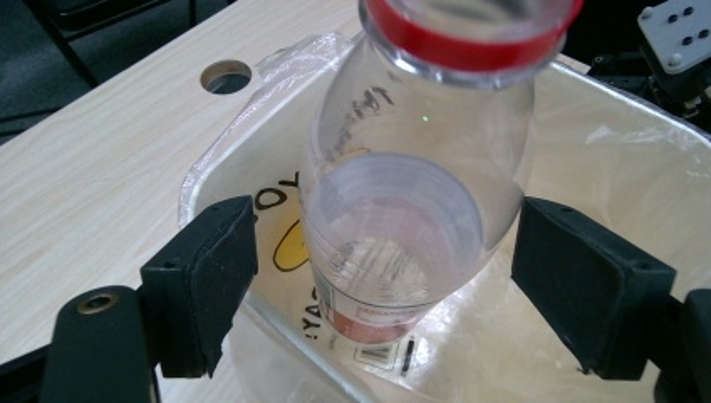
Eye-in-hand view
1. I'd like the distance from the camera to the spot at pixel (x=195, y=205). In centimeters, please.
I'd estimate 12.0 cm.
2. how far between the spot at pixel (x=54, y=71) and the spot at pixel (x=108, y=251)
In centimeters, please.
Roughly 136.0 cm.
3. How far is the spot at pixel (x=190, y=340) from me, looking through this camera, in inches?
2.7 in.
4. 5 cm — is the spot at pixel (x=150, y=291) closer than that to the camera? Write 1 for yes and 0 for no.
0
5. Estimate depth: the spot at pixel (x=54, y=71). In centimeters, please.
Looks like 122.1 cm.
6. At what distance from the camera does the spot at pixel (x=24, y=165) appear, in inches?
11.7 in.
